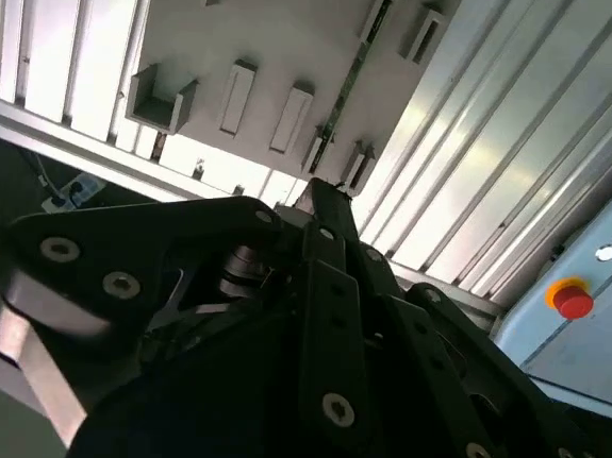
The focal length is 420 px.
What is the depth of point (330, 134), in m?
0.33
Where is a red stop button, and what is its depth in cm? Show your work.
Location: (573, 302)
Edge pixels: (560, 290), (585, 315)
Span in the image = sqrt((585 - 560)^2 + (315 - 290)^2) = 35 px
Physical span: about 3.1 cm
Depth = focal length * physical span / span in the image = 420 * 3.1 / 35 = 37.2 cm
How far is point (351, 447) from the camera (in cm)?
5.9
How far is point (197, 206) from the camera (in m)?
0.10
